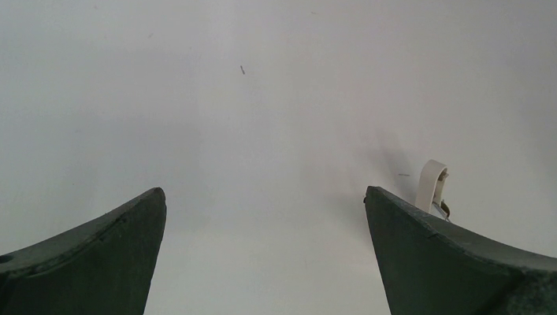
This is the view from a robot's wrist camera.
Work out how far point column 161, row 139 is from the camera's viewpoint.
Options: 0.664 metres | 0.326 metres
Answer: 0.326 metres
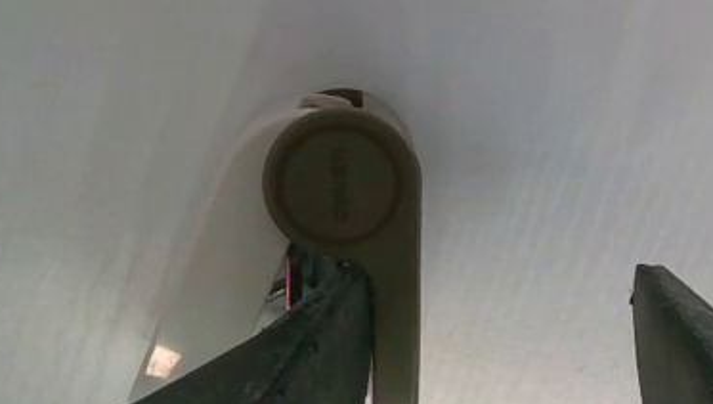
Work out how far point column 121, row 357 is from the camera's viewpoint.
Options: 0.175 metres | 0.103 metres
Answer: 0.175 metres
